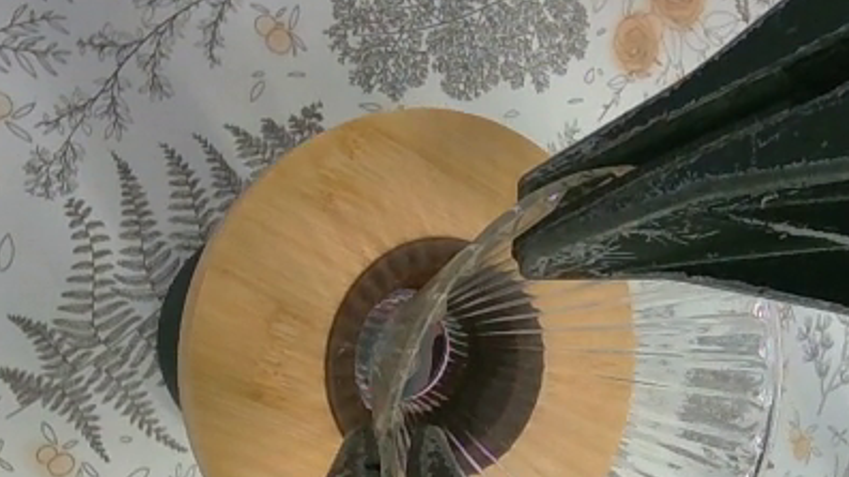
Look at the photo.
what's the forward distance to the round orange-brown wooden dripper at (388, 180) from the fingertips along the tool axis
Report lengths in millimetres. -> 68 mm
